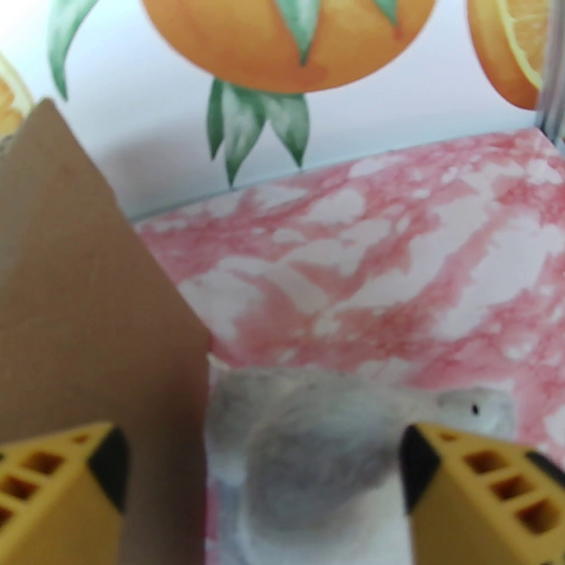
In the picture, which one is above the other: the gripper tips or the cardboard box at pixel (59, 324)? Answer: the cardboard box at pixel (59, 324)
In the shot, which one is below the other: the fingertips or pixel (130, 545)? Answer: pixel (130, 545)
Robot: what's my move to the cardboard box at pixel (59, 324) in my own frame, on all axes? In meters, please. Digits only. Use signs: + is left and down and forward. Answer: (0.082, -0.007, 0.045)
